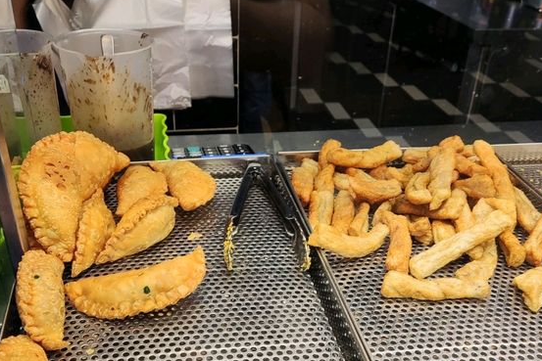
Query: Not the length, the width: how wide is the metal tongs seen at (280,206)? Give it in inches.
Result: 2.8
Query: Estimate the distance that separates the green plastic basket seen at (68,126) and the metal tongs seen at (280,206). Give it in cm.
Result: 27.3
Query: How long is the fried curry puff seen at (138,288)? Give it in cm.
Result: 11.1
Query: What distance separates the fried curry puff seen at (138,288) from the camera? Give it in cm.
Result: 76.1
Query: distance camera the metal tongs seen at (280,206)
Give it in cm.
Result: 90.2
